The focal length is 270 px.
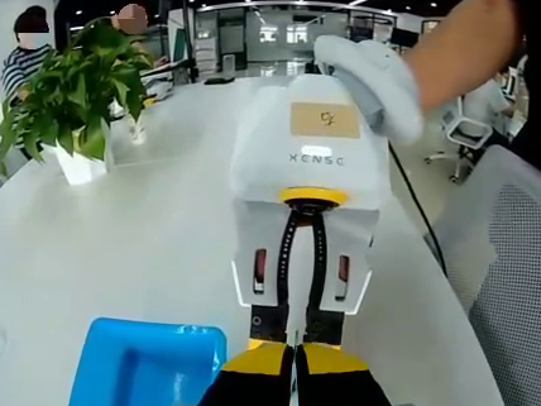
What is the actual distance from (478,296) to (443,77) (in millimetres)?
240

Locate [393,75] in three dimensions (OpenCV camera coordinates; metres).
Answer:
(0.047, -0.052, 0.089)

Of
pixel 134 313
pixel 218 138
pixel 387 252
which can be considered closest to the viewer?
pixel 134 313

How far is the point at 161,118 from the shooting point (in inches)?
33.92

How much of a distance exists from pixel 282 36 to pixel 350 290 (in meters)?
5.851

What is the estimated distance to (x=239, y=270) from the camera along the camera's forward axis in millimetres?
155

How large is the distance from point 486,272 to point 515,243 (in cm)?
5.0

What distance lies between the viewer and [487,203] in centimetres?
23.5

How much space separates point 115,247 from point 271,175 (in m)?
0.325

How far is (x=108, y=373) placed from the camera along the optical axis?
164 millimetres

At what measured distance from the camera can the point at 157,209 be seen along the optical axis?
0.396m

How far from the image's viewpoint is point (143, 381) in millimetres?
177

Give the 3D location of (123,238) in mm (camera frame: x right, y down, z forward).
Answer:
(-214, 47, 341)

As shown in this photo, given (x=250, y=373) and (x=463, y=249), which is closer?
(x=250, y=373)

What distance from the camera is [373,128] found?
0.103m

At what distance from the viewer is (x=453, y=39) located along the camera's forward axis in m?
0.159

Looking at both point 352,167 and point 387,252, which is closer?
point 352,167

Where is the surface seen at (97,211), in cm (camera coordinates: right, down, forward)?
(-30.7, 1.0, 40.2)

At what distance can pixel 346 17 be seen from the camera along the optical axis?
445.6cm

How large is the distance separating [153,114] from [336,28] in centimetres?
527.1

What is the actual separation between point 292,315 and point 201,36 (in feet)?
19.945

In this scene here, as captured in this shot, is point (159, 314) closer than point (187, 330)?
No

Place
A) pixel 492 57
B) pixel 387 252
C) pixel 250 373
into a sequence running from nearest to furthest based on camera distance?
pixel 250 373 < pixel 492 57 < pixel 387 252
